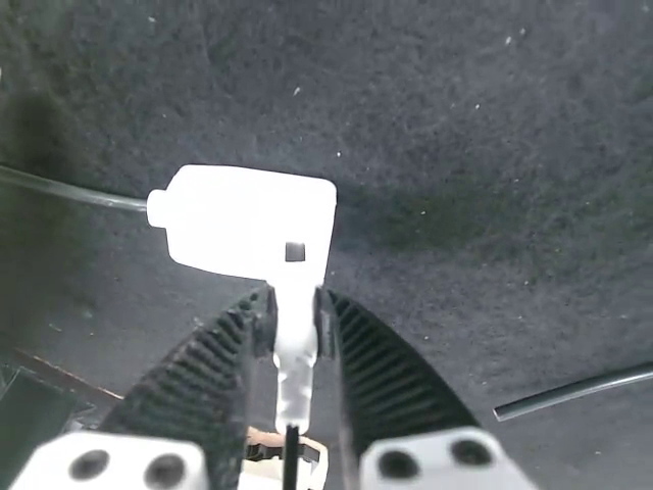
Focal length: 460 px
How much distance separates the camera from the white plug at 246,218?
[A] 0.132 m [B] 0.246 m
[A]
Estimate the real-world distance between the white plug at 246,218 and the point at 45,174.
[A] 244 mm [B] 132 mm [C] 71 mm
[C]
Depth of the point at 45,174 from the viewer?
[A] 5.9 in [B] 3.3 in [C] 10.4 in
[A]
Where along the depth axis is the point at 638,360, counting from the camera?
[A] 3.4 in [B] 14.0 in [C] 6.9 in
[C]
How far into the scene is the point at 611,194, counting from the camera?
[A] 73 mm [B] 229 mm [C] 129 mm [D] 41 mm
[C]
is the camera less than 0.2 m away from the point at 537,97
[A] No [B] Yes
[B]
